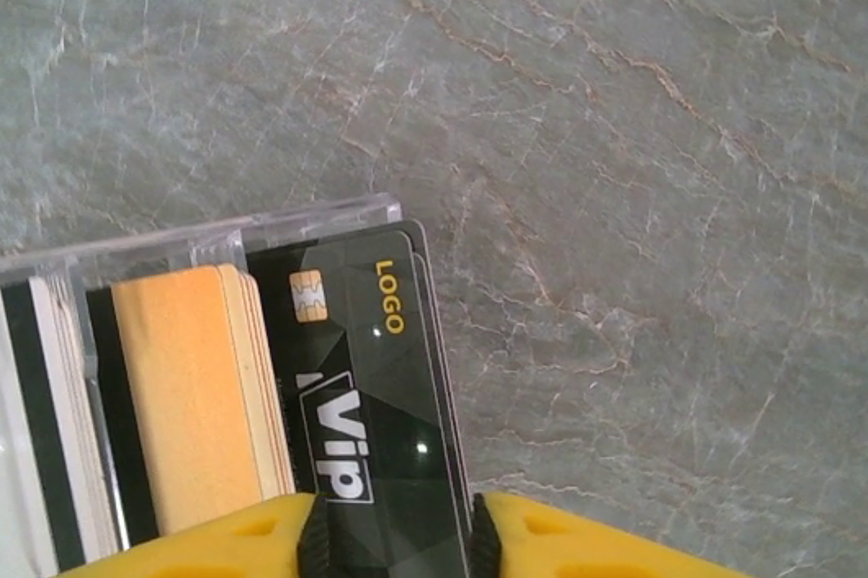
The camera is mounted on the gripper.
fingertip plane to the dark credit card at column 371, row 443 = 3.9 cm
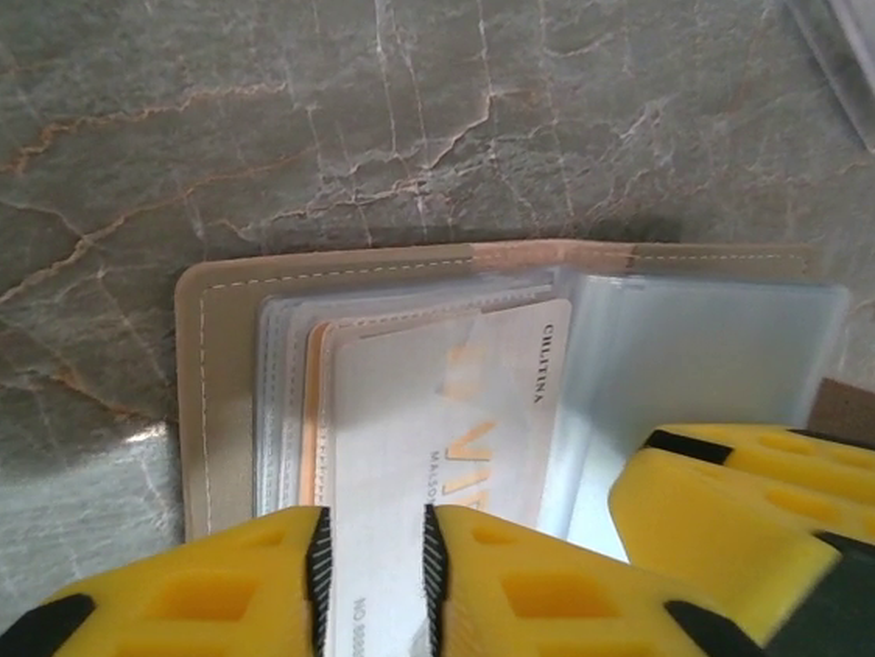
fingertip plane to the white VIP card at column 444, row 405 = 2.9 cm
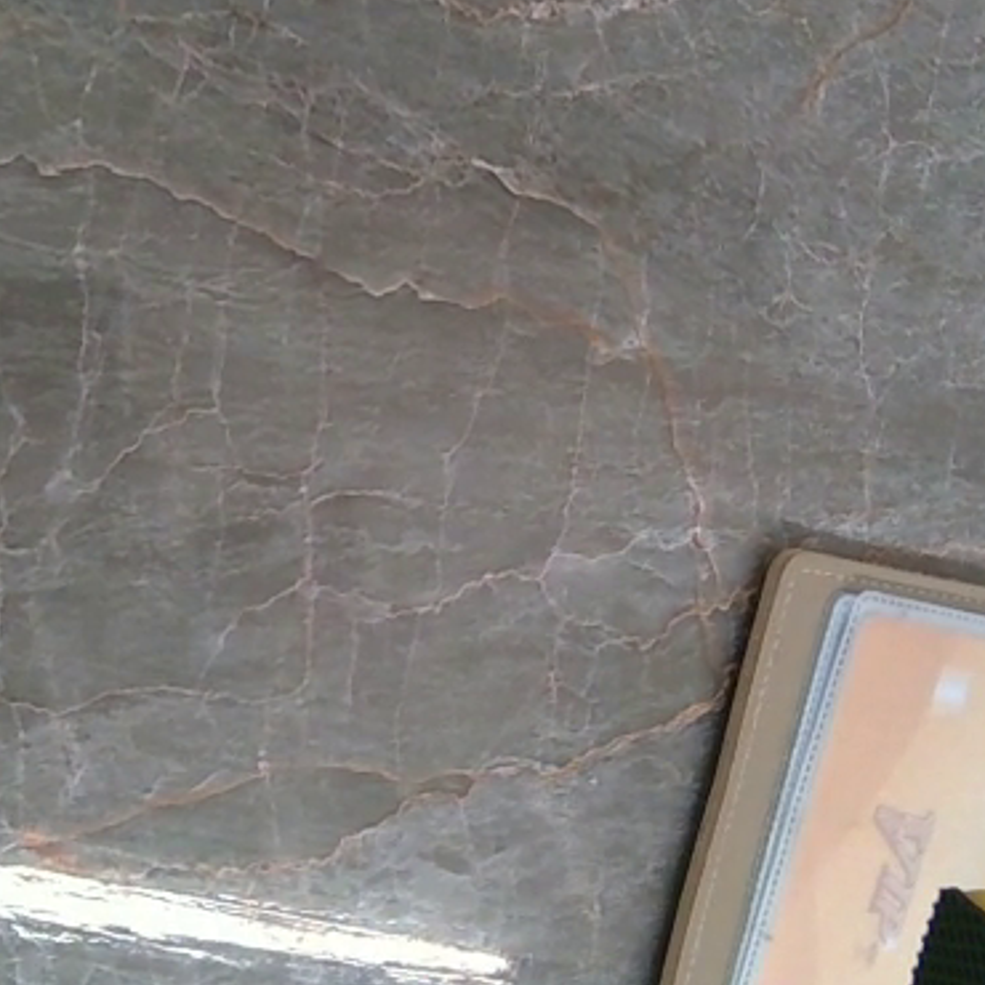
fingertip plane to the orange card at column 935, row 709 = 9.9 cm
